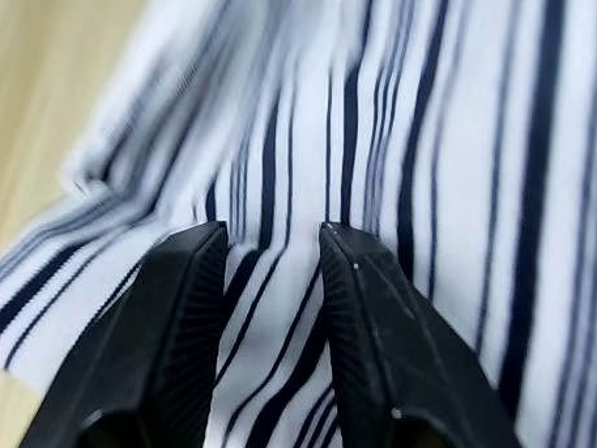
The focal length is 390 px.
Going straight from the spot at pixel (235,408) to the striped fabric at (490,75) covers 98 mm.
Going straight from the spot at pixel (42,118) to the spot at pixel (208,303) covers 178 mm.
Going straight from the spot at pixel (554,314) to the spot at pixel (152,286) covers 72 mm.
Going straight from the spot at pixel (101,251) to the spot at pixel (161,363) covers 80 mm.
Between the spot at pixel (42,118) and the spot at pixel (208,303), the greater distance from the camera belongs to the spot at pixel (42,118).
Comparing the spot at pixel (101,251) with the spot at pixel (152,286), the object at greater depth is the spot at pixel (101,251).
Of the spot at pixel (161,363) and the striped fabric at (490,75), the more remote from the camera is the striped fabric at (490,75).
